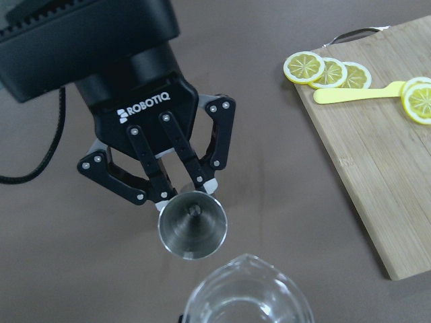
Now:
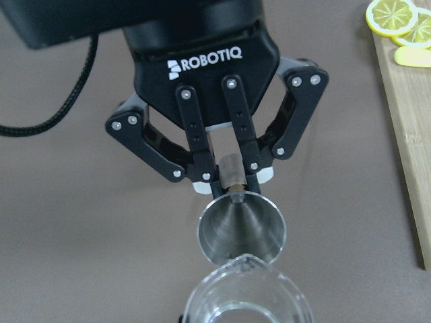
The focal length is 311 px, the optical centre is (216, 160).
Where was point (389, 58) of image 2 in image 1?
[310, 100]
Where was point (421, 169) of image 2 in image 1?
[360, 186]
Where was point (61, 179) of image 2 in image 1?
[36, 262]
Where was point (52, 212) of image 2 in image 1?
[30, 297]
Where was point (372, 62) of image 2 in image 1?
[299, 106]
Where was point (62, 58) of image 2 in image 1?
[31, 152]
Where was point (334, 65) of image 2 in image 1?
[268, 114]
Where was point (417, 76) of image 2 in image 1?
[337, 110]
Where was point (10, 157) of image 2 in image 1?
out of view
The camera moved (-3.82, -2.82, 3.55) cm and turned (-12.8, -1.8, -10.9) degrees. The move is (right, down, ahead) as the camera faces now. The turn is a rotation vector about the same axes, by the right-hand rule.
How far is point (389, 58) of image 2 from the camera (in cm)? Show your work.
In image 1: (310, 100)
Lens distortion: small
With the camera's turn undone = (310, 100) rotated by (12.8, 1.8, 10.9) degrees = (345, 45)
Parallax in x = 345 − 389 = -44 px
Pixels from centre = 345 − 216 = 129 px
Depth = (focal length × move right − pixels from centre × move ahead) ÷ parallax = (311 × (-3.82) − 129 × 3.55) ÷ (-44) = (-1188.02 − 457.95) ÷ (-44) = -1645.97 ÷ (-44) = 37.4 cm
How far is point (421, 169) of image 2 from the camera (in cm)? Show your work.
In image 1: (360, 186)
Lens distortion: small
With the camera's turn undone = (360, 186) rotated by (12.8, 1.8, 10.9) degrees = (370, 145)
Parallax in x = 370 − 421 = -51 px
Pixels from centre = 370 − 216 = 154 px
Depth = (focal length × move right − pixels from centre × move ahead) ÷ parallax = (311 × (-3.82) − 154 × 3.55) ÷ (-51) = (-1188.02 − 546.7) ÷ (-51) = -1734.72 ÷ (-51) = 34.0 cm
